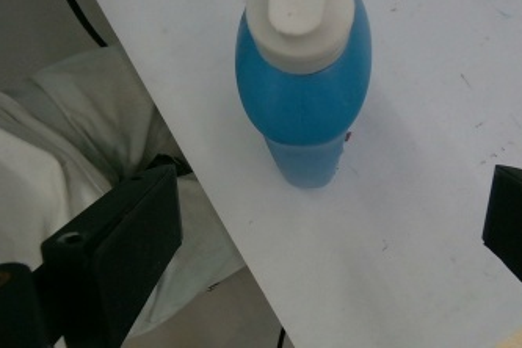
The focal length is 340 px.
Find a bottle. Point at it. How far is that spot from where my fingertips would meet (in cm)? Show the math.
Where the fingertips would meet: at (327, 179), depth ≈ 11.2 cm
Bottle: at (304, 29), depth ≈ 9.0 cm
Ahead = object depth − fingertip depth = 9.0 − 11.2 = -2.2 cm
Right of the fingertips ≈ -0.8 cm
Down from the fingertips ≈ -4.1 cm
Straight-line distance = √(ahead² + right² + down²) = √((-2.2)² + (-0.8)² + (-4.1)²) = 4.7 cm
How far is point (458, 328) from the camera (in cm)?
25.8
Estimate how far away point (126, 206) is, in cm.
7.2
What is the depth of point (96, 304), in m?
0.06
